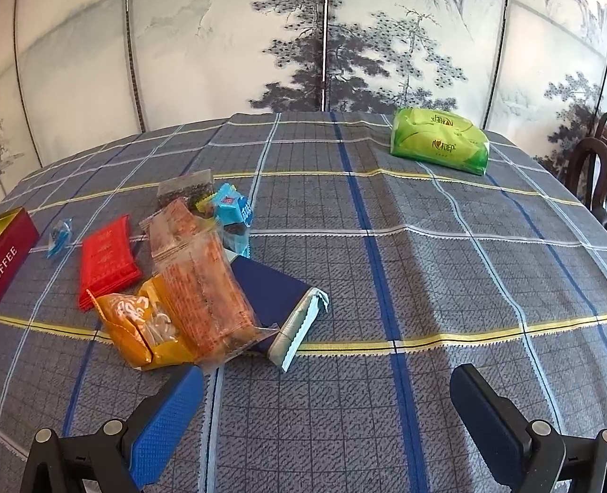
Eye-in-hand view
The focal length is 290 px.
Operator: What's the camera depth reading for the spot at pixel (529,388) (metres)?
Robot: 0.125
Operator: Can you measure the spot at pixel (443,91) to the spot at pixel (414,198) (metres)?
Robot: 0.586
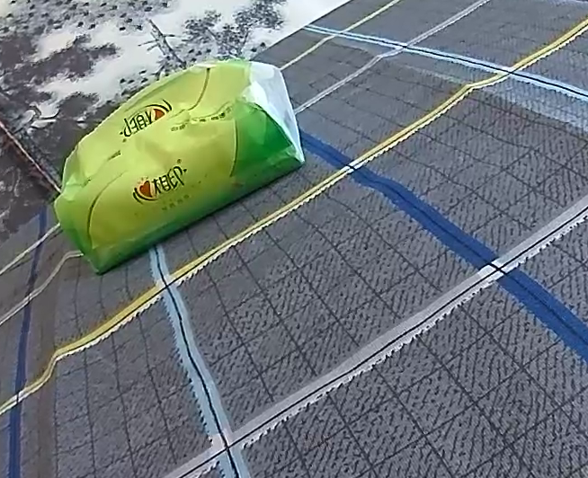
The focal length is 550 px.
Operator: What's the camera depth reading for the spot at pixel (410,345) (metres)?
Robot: 0.164
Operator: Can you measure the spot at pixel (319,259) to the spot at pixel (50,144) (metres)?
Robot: 0.515
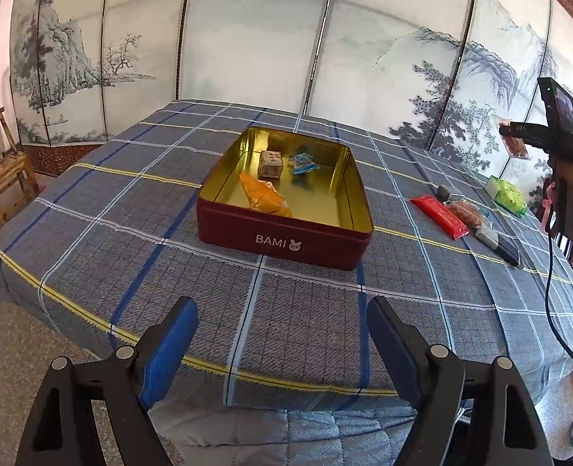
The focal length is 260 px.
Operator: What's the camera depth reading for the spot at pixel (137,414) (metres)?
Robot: 0.045
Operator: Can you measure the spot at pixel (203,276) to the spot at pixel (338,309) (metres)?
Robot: 0.128
